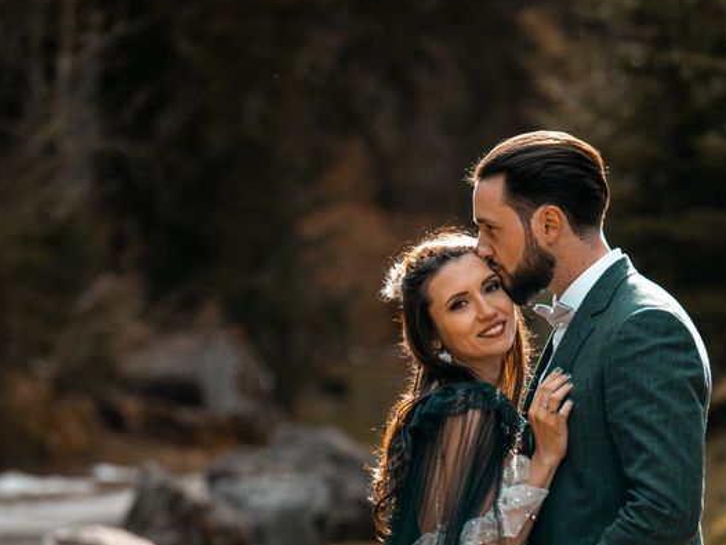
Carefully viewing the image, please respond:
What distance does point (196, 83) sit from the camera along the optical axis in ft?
93.4

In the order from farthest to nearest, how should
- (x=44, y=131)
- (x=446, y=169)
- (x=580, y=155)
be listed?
(x=446, y=169) > (x=44, y=131) > (x=580, y=155)

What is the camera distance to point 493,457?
3422mm

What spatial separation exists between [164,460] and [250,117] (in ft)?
28.1

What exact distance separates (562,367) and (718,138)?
10.2 meters

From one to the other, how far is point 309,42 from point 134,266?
6.26 metres

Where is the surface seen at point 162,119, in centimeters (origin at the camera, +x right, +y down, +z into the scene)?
(-369, -281, 2864)

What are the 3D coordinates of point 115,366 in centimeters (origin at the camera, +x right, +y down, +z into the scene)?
(-398, 151, 2502)

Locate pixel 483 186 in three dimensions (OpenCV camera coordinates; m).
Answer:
(0.26, -0.19, 3.38)

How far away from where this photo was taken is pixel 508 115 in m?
48.3

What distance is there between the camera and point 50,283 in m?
23.3

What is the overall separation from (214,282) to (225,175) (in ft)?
7.30

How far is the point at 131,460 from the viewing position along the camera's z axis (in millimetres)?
23423

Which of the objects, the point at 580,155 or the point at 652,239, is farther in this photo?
the point at 652,239

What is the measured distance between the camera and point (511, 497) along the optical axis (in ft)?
10.9

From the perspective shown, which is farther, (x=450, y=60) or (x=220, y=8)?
(x=450, y=60)

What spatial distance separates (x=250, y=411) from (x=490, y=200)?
2484 centimetres

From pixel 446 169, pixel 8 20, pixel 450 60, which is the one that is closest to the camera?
pixel 8 20

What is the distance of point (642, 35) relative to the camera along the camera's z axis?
15.7 metres

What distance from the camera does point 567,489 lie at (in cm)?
328

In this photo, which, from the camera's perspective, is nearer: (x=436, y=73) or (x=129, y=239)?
(x=129, y=239)

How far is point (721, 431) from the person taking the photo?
1648 cm

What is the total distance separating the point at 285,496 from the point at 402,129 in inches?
1449
